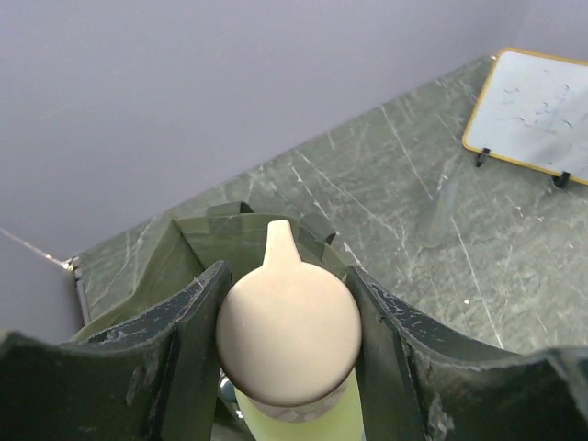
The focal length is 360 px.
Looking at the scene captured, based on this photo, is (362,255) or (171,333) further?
(362,255)

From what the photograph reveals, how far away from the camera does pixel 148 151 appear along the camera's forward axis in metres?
0.66

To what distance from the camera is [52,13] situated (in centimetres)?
43.5

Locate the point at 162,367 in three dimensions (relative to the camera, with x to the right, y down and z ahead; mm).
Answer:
(-25, 27, 68)

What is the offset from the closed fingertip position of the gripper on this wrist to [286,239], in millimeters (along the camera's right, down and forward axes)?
(-4, -13, -22)

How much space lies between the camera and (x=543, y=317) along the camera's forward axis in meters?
0.59

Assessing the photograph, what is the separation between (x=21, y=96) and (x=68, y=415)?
596 mm

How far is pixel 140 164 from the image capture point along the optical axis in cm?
67.7

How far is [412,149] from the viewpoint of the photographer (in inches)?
31.42

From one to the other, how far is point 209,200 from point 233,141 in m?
0.15

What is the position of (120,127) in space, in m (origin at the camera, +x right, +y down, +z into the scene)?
(-0.288, -0.160, 0.596)

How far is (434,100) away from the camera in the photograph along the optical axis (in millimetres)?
863

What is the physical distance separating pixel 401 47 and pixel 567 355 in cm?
84.2

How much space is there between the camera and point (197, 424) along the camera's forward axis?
94 millimetres

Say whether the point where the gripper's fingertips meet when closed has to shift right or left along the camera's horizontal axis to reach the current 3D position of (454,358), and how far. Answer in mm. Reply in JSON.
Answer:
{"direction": "right", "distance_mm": 26}

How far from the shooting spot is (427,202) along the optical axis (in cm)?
72.5

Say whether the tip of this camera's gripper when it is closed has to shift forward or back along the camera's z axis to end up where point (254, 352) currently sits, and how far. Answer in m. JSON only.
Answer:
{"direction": "back", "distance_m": 0.035}

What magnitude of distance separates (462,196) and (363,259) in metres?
0.25

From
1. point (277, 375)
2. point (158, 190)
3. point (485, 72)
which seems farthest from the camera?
point (485, 72)

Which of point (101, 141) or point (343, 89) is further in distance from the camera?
point (343, 89)

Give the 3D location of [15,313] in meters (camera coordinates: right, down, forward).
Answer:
(-0.438, 0.143, 0.560)

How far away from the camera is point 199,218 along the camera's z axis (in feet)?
1.36

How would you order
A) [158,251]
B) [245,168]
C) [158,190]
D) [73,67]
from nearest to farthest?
[158,251]
[73,67]
[158,190]
[245,168]

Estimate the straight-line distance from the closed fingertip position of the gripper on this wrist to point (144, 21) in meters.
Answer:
0.49

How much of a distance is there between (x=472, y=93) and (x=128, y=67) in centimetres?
75.7

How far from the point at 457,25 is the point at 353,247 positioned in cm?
54.9

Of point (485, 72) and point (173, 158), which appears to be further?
point (485, 72)
